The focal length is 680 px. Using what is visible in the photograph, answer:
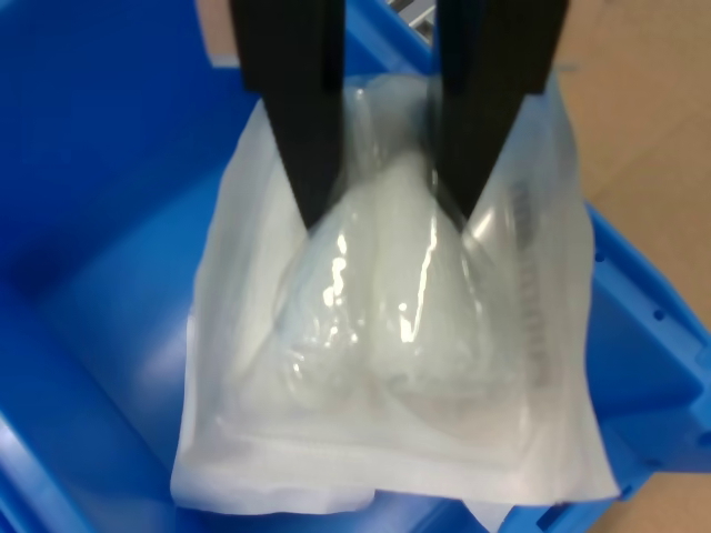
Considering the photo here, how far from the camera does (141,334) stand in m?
0.280

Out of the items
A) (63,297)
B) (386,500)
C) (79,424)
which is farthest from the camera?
(63,297)

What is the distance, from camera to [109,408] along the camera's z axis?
0.260 meters

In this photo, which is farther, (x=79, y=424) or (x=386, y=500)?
(x=386, y=500)

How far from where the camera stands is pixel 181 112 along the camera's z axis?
0.958 ft

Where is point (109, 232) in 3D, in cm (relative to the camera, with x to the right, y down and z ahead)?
(-10.6, -1.4, 29.5)

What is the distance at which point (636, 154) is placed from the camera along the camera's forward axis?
0.332 m

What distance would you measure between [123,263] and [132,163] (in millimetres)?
43

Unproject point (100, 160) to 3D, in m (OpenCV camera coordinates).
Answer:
(-0.102, -0.042, 0.274)

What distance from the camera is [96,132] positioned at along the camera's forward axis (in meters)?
0.264

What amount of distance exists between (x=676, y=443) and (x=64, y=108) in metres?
0.223

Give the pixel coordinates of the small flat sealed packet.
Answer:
(389, 333)

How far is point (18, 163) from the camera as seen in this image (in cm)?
24.6

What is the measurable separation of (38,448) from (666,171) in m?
0.287

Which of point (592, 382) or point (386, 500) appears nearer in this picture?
point (592, 382)

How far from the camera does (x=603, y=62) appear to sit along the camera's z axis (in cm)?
35.9

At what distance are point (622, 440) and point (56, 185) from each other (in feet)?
0.729

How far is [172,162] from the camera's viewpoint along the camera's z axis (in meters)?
0.301
